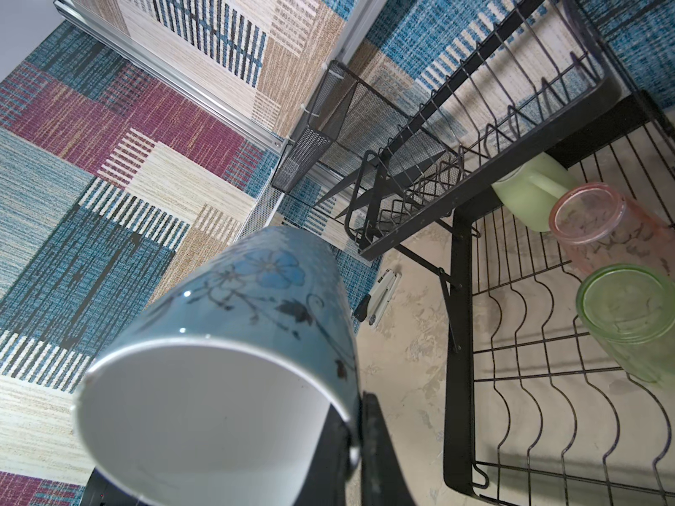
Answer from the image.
From the viewpoint of this photo, the green tumbler at (653, 328) is 195 millimetres away.
From the viewpoint of this photo, the pink tumbler at (618, 237) is 252 millimetres away.
From the viewpoint of this photo, the surface at (418, 228) is 290 millimetres away.
From the viewpoint of this photo, the surface at (147, 170) is 711 millimetres away.
From the viewpoint of this photo, the pale green mug at (522, 201) is 365 millimetres away.
